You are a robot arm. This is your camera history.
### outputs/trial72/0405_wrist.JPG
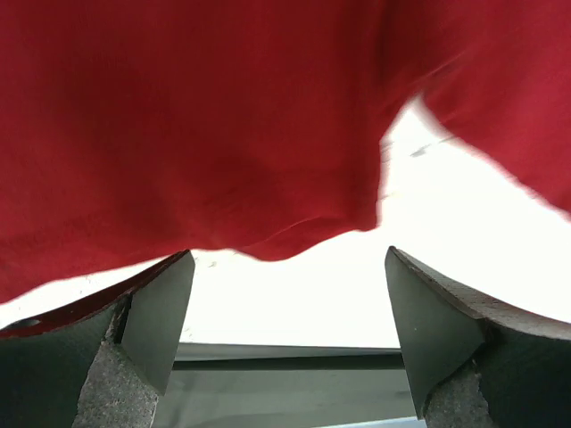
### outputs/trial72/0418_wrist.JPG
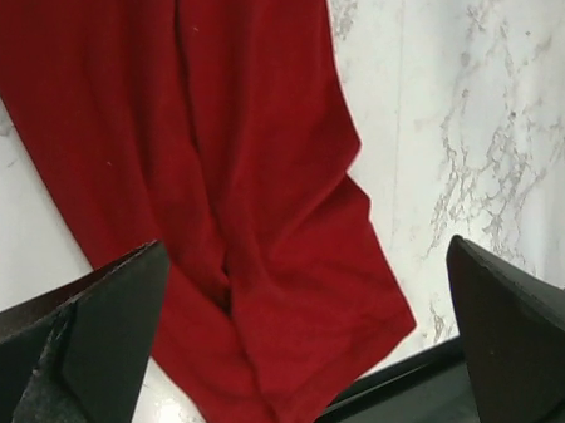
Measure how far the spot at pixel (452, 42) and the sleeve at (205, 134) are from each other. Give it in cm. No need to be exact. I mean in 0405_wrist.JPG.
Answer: ~9 cm
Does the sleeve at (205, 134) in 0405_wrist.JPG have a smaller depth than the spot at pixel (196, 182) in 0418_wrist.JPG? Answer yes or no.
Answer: Yes
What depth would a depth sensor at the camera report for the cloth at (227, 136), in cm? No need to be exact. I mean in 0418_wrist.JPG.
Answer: ~31 cm
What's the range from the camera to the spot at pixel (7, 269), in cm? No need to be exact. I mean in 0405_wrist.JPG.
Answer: ~14 cm
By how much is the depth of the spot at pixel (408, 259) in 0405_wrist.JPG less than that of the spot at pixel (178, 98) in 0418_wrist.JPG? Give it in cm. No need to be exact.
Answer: 16 cm
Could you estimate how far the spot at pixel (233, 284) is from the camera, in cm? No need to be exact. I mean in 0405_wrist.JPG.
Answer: ~19 cm
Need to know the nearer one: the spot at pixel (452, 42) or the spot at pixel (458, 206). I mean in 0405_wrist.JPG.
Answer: The spot at pixel (452, 42)
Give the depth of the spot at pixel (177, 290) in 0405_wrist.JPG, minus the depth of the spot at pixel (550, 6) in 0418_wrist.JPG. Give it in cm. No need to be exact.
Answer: -35 cm
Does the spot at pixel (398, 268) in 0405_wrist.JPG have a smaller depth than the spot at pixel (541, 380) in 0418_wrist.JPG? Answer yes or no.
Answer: No
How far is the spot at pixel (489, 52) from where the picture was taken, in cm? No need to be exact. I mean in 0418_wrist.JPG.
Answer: ~44 cm
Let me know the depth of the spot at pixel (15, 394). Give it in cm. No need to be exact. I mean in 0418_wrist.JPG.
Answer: ~8 cm
